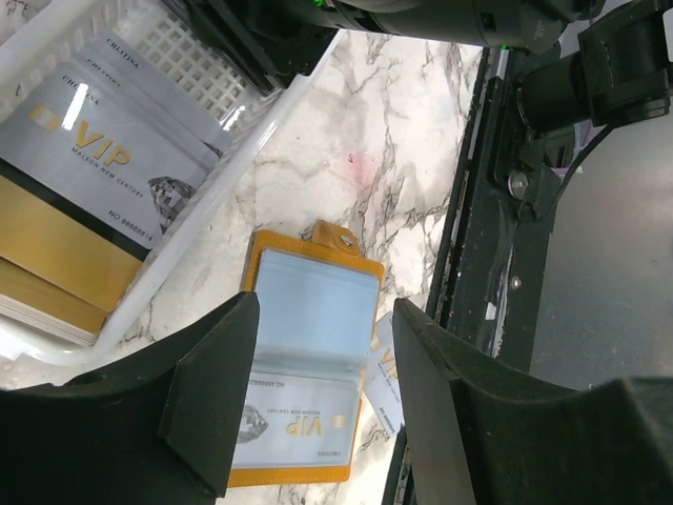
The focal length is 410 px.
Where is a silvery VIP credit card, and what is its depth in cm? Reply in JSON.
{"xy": [298, 421], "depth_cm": 26.8}
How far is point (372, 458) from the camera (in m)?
0.31
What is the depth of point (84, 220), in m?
0.20
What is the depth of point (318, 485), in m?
0.28
